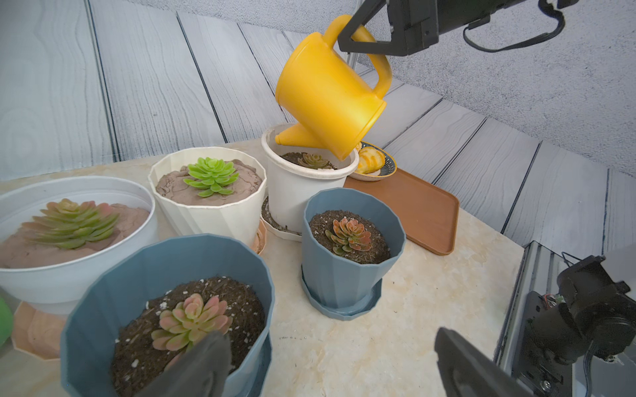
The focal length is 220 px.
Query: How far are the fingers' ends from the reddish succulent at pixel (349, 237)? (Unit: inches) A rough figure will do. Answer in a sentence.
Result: Measured at the fingertips, my distance to the reddish succulent at pixel (349, 237) is 8 in.
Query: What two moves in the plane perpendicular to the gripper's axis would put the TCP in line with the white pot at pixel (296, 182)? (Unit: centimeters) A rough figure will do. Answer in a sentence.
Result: In the tool frame, pointing the fingers straight at the white pot at pixel (296, 182) calls for a shift of 4 cm to the left and 3 cm down.
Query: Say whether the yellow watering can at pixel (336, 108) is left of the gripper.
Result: No
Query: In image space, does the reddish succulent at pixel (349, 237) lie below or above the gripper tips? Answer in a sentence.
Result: The reddish succulent at pixel (349, 237) appears above the gripper tips in the camera image.
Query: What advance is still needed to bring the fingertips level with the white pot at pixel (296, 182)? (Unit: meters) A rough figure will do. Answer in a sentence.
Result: Depth-wise, along the approach, the white pot at pixel (296, 182) lies in front of the fingers by 0.26 m.
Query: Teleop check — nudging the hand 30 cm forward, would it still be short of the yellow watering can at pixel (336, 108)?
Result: No
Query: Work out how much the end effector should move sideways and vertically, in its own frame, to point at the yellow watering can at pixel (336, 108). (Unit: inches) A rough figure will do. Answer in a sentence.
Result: To center the yellow watering can at pixel (336, 108) on the tool axis, the gripper moves 1 in to the right and 3 in up.
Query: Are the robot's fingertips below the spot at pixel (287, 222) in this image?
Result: Yes.
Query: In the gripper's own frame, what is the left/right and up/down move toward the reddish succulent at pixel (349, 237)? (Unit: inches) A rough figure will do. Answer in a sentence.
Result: To line the gripper up with the reddish succulent at pixel (349, 237) in its own frame, it should move 1 in to the right and 3 in down.
